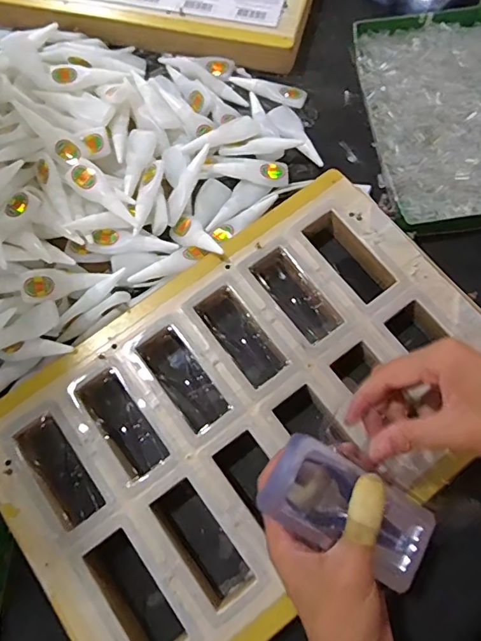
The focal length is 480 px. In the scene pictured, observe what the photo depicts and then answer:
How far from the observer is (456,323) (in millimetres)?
413

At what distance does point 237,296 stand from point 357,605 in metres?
0.25

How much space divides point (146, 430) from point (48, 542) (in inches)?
4.43

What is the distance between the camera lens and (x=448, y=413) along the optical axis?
11.32 inches

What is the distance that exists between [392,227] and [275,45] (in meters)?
0.25

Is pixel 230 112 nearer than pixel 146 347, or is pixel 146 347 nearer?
pixel 146 347

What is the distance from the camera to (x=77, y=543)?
375 mm

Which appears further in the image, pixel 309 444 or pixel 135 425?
pixel 135 425

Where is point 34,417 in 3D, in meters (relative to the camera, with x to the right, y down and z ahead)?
(-0.174, 0.082, 0.404)

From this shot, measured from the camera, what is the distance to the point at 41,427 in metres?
0.40

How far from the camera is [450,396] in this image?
0.29 metres

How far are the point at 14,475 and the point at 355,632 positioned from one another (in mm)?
280

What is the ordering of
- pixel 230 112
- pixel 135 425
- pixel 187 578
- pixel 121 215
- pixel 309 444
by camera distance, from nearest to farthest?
pixel 309 444 → pixel 187 578 → pixel 135 425 → pixel 121 215 → pixel 230 112

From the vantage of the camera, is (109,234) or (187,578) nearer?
(187,578)

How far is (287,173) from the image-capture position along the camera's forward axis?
1.626 feet

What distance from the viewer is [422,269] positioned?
0.43 meters

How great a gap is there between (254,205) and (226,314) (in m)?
0.12

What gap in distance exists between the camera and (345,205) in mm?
452

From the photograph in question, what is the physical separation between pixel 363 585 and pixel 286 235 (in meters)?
0.29

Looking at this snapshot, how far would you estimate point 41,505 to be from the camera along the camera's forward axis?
38.3 centimetres

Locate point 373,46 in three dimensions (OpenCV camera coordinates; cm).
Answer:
(14.8, -30.6, 53.3)

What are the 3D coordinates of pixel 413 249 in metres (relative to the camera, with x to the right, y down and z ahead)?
(0.159, -0.065, 0.440)

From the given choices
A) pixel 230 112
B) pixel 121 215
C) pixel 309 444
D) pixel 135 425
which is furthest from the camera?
pixel 230 112
